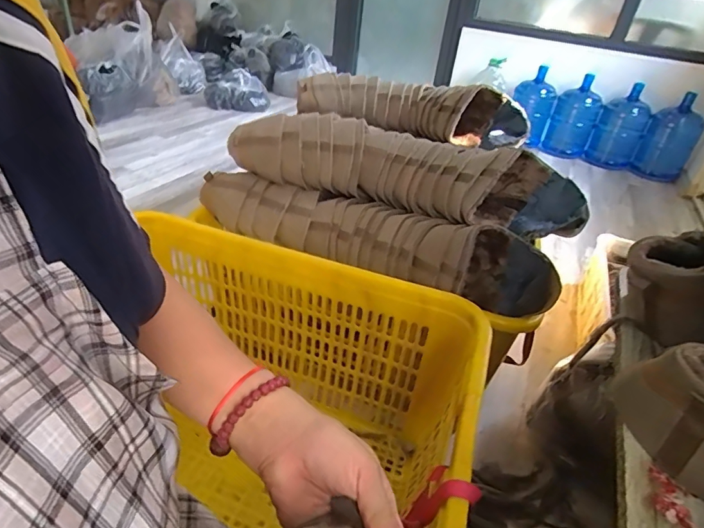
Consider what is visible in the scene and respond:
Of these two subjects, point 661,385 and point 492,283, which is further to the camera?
point 492,283

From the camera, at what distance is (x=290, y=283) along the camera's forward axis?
0.847 metres

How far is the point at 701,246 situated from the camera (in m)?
0.511

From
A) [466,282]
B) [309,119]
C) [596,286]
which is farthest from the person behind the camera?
[596,286]

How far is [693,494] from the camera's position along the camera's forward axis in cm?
39.0

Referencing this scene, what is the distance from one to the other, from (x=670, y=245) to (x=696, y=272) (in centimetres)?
6.9

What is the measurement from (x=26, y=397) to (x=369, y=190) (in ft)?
2.961

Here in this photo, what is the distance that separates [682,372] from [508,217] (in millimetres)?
492

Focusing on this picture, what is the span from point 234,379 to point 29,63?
235 millimetres

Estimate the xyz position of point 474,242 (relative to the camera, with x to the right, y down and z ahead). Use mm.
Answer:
(221, -40, 810)

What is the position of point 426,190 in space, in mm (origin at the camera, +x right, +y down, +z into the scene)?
(154, -152, 920)

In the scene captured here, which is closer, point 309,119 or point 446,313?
point 446,313

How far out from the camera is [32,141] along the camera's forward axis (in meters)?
0.161

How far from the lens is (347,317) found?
2.829 ft

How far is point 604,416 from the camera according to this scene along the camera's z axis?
2.724 feet

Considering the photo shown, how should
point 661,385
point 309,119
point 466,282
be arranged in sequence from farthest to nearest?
point 309,119 → point 466,282 → point 661,385

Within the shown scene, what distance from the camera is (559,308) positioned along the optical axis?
1.605 metres

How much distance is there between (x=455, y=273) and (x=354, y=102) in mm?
828

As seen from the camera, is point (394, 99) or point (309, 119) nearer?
point (309, 119)

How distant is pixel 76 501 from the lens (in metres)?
0.150

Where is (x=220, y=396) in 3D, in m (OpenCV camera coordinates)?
(-0.096, 0.096, 0.324)

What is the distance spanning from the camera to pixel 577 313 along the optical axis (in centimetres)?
156.5

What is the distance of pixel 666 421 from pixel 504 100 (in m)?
1.100
